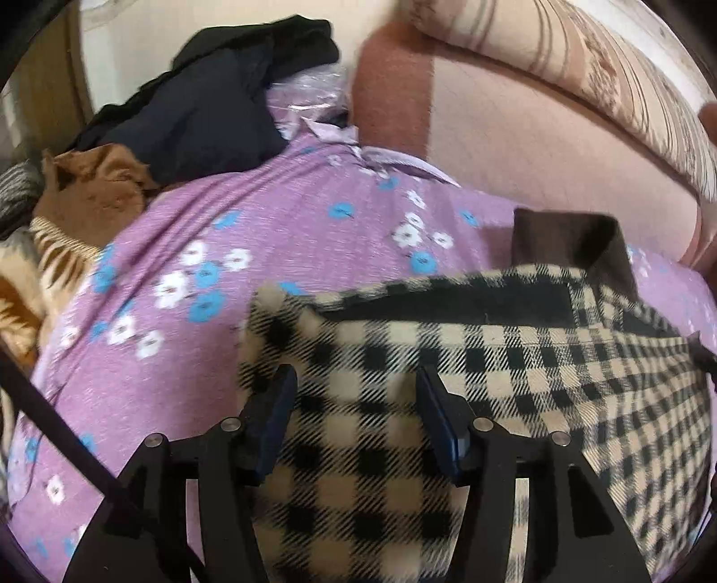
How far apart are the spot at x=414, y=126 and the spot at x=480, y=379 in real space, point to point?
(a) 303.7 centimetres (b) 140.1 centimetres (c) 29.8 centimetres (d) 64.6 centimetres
c
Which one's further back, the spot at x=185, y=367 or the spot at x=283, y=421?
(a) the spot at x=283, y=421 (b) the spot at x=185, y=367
b
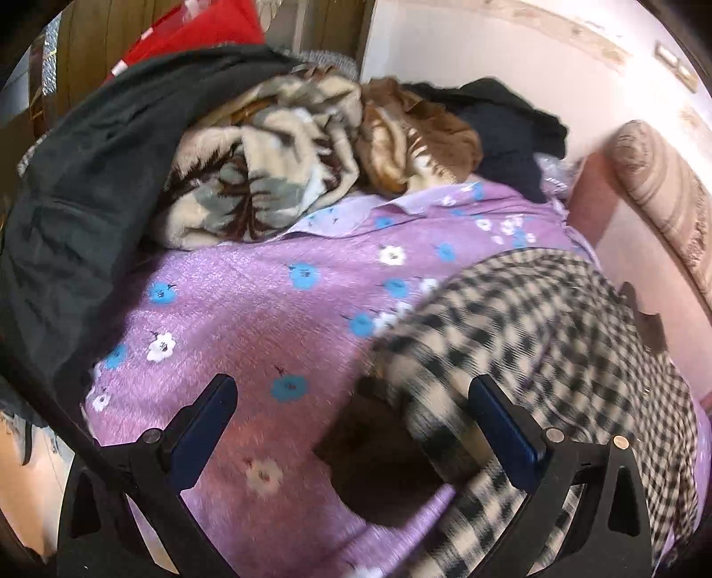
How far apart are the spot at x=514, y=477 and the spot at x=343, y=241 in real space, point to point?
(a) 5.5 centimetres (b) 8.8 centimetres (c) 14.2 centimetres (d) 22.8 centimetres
d
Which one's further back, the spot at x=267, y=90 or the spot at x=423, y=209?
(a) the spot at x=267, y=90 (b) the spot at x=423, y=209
b
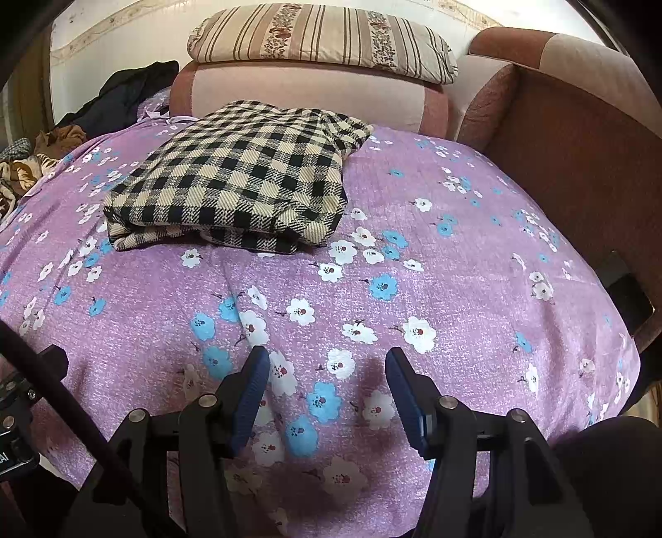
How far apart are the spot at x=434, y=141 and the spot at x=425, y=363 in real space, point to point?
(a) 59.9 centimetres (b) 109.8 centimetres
a
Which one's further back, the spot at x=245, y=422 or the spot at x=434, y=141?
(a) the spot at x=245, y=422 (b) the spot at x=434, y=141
b
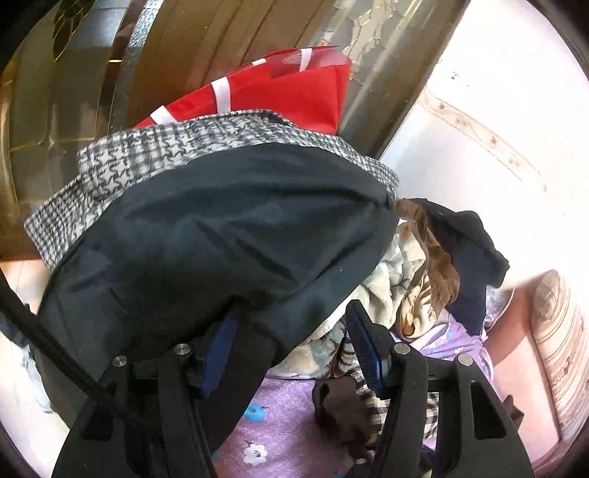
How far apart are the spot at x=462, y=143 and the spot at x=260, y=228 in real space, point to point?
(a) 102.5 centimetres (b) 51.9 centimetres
a
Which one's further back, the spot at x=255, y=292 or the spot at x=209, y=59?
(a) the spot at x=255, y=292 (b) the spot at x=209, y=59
b
